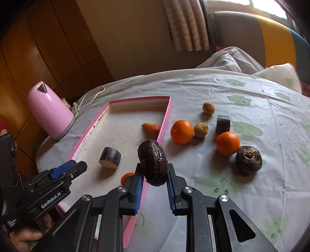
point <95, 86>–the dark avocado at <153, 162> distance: 160 cm
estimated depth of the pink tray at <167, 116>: 22 cm
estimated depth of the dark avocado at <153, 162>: 10 cm
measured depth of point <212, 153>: 18 cm
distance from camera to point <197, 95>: 28 cm
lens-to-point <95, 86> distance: 133 cm
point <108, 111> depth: 32 cm
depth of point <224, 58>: 44 cm
